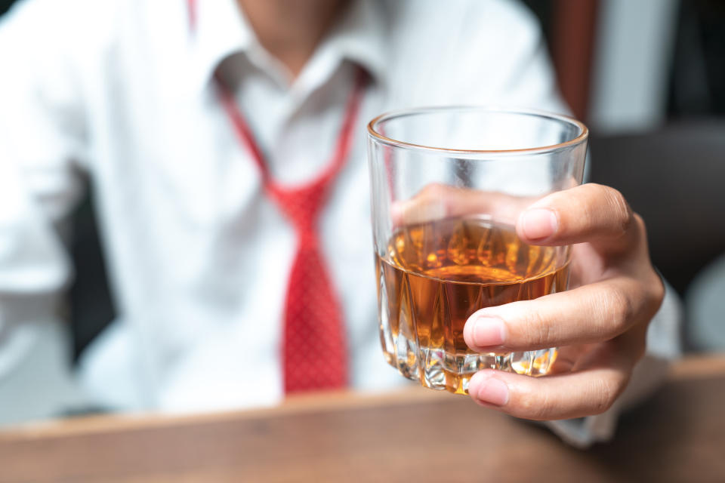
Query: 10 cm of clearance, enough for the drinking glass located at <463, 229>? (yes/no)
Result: Yes
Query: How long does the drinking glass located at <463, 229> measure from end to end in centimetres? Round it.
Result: Physically, the drinking glass located at <463, 229> is about 10 cm in length.
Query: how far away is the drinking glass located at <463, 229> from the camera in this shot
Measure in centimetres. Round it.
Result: Along the camera's viewing axis, the drinking glass located at <463, 229> is 36 cm out.
